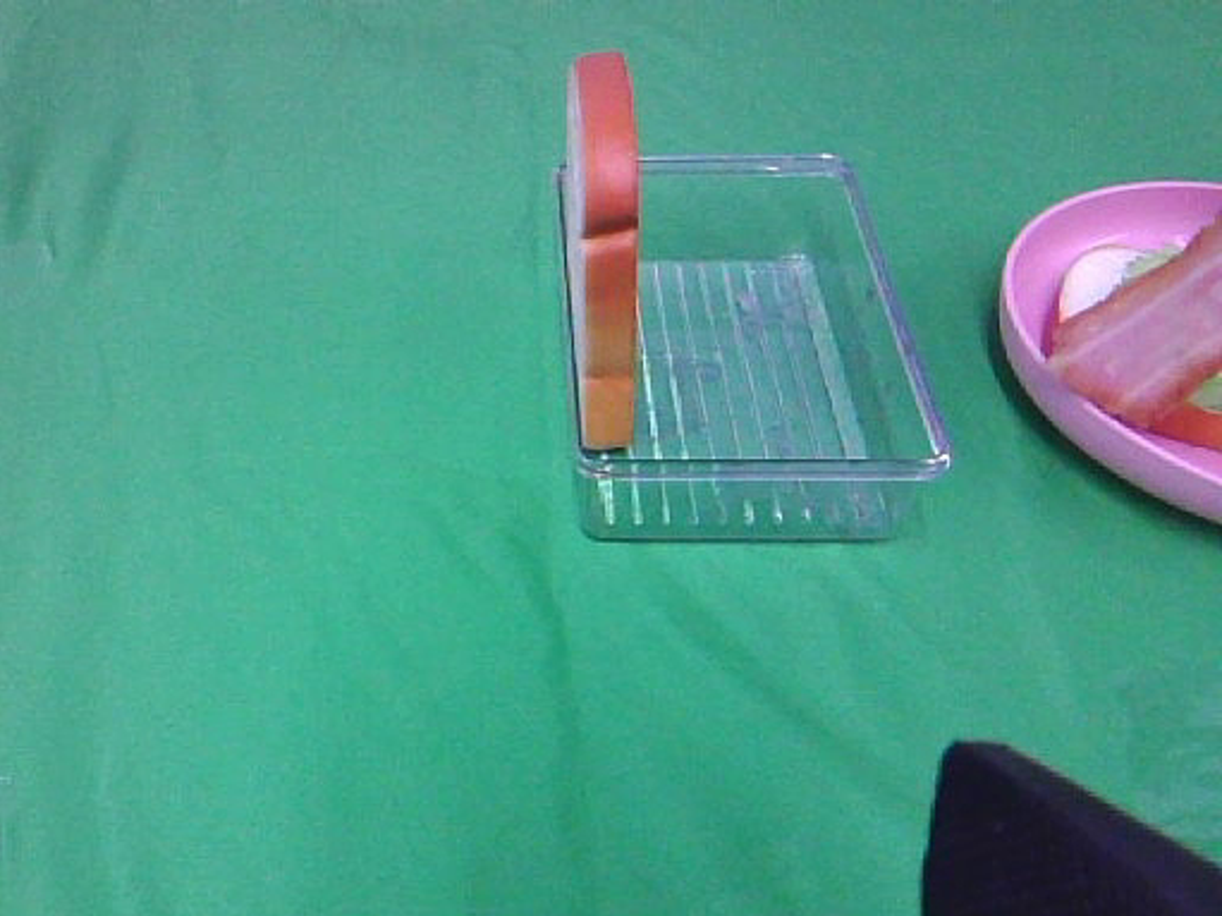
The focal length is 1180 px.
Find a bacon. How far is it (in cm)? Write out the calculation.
Pixel: (1134, 352)
Edges: (1129, 284), (1199, 387)
Apparent size = √((1199 − 1129)² + (387 − 284)²) = 125 px
Physical size ≈ 4.7 cm
Depth = focal length × physical size ÷ apparent size = 1180 × 4.7 ÷ 125 = 44.4 cm
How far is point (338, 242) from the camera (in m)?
0.58
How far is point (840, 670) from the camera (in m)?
0.42
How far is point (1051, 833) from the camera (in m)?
0.10
